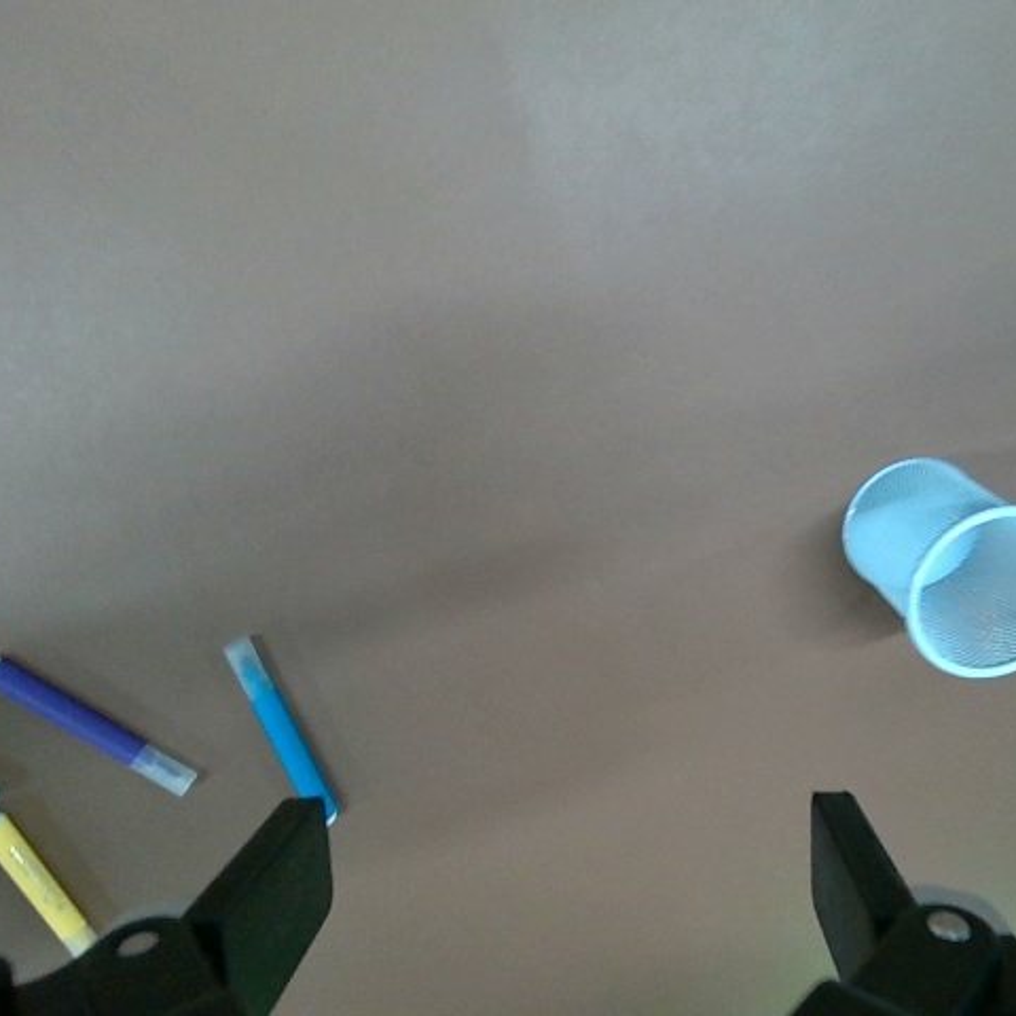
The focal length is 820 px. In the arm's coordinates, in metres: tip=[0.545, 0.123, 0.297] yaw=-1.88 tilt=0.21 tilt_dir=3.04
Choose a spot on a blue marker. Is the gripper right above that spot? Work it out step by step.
Blue marker: pixel (242, 655)
Where the gripper would land: (574, 445)
Offset right in the image ≈ -0.195 m
Offset up in the image ≈ -0.118 m
Image right, in the arm's axes = (cos(yaw), sin(yaw)) = (cos(-1.88), sin(-1.88)) = (-0.304, -0.953)
Image up, in the arm's axes = (-sin(yaw), cos(yaw)) = (0.953, -0.304)
Move = offset right · image right + offset up · image up = -0.195 · (-0.304, -0.953) + (-0.118) · (0.953, -0.304) = (-0.053, 0.222) m
New position = tip + move = (0.545, 0.123) + (-0.053, 0.222) = (0.492, 0.345) m
Length of the move = √((-0.053)² + 0.222²) = 0.228 m
Lined up (within 0.02 m)? 0.228 ≥ 0.02, so no
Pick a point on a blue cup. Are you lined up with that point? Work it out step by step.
Blue cup: pixel (985, 576)
Where the gripper would land: (574, 445)
Offset right in the image ≈ 0.230 m
Offset up in the image ≈ -0.077 m
Image right, in the arm's axes = (cos(yaw), sin(yaw)) = (cos(-1.88), sin(-1.88)) = (-0.304, -0.953)
Image up, in the arm's axes = (-sin(yaw), cos(yaw)) = (0.953, -0.304)
Move = offset right · image right + offset up · image up = 0.230 · (-0.304, -0.953) + (-0.077) · (0.953, -0.304) = (-0.143, -0.196) m
New position = tip + move = (0.545, 0.123) + (-0.143, -0.196) = (0.402, -0.073) m
Length of the move = √((-0.143)² + (-0.196)²) = 0.243 m
Lined up (within 0.02 m)? 0.243 ≥ 0.02, so no
